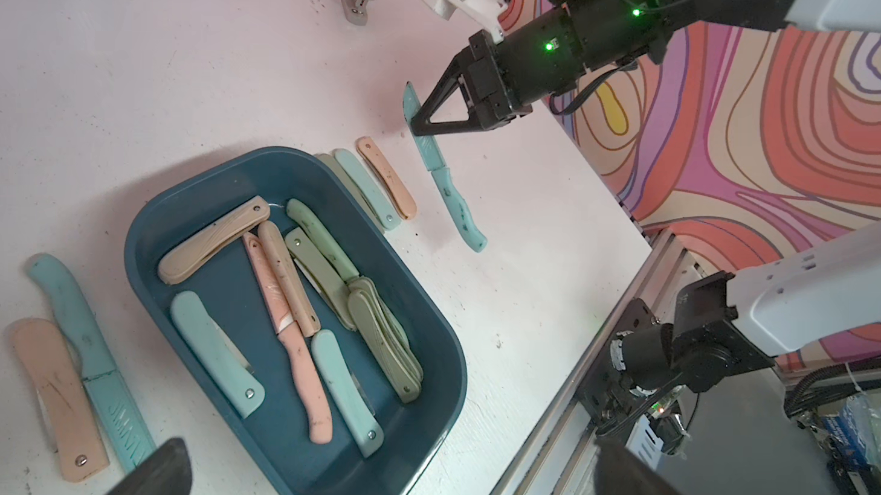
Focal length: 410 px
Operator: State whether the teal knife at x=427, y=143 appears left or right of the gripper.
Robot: Right.
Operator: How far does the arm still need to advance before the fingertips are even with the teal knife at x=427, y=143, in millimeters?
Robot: 348 millimeters.
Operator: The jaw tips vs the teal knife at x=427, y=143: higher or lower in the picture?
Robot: Lower.
